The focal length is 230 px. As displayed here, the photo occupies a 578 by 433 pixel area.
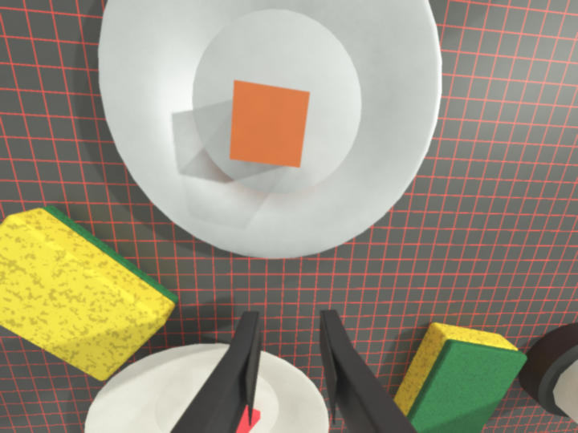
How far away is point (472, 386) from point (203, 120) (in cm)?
27.7

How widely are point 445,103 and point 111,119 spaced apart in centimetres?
19.2

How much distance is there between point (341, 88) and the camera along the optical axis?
0.137m

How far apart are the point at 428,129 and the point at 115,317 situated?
0.702 feet

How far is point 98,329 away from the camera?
0.142m

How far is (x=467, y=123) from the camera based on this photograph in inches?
6.02

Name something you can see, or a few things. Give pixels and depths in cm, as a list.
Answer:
- plate (285, 45): 12.9 cm
- block (268, 123): 10.7 cm
- sponge (75, 293): 13.5 cm

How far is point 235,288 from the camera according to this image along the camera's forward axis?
0.171 metres

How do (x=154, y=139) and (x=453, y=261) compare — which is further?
(x=453, y=261)

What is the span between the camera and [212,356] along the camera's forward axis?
0.171 metres

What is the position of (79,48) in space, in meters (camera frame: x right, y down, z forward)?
(-0.112, -0.090, 0.125)

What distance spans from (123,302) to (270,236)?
9.6 cm

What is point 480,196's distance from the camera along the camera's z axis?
0.551ft

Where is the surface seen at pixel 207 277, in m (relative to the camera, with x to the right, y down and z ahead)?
(-0.058, 0.044, 0.167)

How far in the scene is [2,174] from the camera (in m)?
0.138

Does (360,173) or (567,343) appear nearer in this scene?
(360,173)

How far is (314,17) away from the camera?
126 millimetres

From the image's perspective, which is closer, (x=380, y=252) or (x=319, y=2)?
(x=319, y=2)
